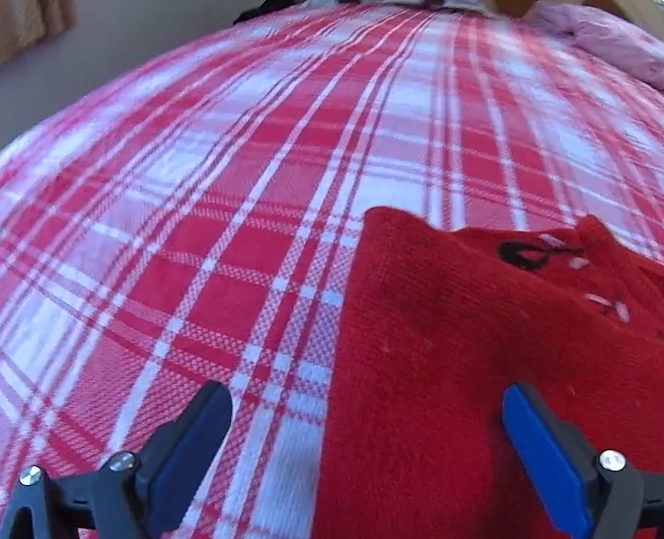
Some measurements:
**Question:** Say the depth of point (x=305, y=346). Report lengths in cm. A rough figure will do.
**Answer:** Maybe 15 cm.

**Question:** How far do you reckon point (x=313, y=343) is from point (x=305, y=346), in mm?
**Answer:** 4 mm

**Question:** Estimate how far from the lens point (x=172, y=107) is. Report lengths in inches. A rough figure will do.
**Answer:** Looks like 13 in.

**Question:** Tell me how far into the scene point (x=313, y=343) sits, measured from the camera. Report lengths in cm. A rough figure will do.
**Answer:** 15 cm, roughly.

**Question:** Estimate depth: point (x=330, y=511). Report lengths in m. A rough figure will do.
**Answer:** The depth is 0.09 m.

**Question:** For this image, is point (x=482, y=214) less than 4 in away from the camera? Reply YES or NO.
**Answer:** NO

